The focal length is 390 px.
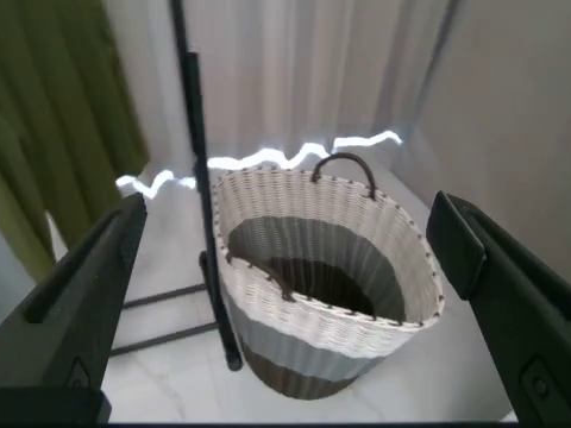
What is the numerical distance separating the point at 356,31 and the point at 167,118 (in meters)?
0.78

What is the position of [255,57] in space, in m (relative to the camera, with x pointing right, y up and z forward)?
(-0.113, 0.573, 1.400)

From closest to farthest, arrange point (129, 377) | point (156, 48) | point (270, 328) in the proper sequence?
point (270, 328) < point (129, 377) < point (156, 48)

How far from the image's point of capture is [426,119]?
5.056 feet

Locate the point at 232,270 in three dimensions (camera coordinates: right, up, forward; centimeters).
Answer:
(-9.9, -10.5, 71.2)

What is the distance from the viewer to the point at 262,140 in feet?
5.46

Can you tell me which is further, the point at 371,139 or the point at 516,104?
the point at 371,139

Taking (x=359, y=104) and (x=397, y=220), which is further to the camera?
(x=359, y=104)

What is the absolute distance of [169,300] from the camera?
114.9cm

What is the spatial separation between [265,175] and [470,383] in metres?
0.77

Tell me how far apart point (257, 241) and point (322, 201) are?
22.8 centimetres

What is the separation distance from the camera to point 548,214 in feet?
3.78

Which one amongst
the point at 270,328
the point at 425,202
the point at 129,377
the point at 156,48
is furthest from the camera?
the point at 425,202

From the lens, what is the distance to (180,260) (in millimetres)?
1267

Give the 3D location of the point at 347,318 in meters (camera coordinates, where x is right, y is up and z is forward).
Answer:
(0.103, -0.173, 0.649)

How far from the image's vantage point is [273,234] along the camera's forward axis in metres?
1.03

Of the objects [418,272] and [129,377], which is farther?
[129,377]

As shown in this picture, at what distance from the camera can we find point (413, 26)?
60.38 inches

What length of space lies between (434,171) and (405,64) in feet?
1.59

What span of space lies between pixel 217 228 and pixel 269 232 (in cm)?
29.6

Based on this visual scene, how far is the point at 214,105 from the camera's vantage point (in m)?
1.46

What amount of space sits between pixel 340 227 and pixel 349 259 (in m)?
0.10

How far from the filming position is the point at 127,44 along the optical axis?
120.4 cm
